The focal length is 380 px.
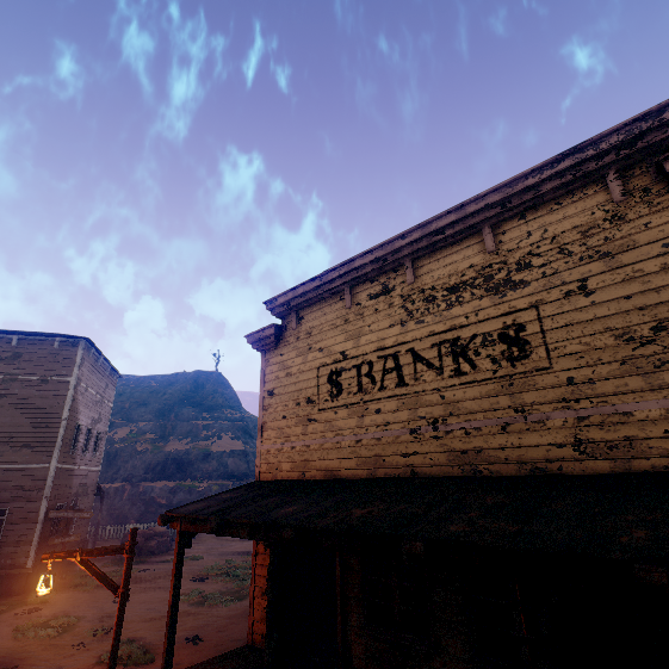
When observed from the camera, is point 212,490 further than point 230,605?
Yes

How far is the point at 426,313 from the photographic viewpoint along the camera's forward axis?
24.2ft

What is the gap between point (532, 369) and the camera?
19.1 ft

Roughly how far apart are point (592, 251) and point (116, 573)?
78.7 feet

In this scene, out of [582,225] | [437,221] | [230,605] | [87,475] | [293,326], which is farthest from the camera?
[87,475]

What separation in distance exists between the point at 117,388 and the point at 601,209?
68.9 m

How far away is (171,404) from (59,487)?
40.9 m

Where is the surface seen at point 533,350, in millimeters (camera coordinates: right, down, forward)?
(3076, 230, 5883)

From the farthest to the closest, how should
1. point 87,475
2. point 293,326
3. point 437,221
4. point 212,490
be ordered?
point 212,490 > point 87,475 > point 293,326 > point 437,221

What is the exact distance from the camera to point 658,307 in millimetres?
4927

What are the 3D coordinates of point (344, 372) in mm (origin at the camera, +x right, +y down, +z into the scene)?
(215, 834, 8539)

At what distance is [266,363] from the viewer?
10.6 metres

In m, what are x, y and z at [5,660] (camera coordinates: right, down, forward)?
(-8.79, 8.67, 10.69)

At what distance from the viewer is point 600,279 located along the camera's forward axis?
5.45 m

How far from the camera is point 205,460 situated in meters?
40.5

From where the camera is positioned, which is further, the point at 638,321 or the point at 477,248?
the point at 477,248

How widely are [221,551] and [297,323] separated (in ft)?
67.1

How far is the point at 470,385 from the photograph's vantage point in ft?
21.1

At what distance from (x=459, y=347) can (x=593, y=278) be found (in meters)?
2.25

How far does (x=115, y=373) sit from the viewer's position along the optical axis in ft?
85.5

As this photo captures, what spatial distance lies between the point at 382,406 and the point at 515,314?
302 cm

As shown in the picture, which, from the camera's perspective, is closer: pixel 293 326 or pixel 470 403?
pixel 470 403

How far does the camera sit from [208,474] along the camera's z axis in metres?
39.2
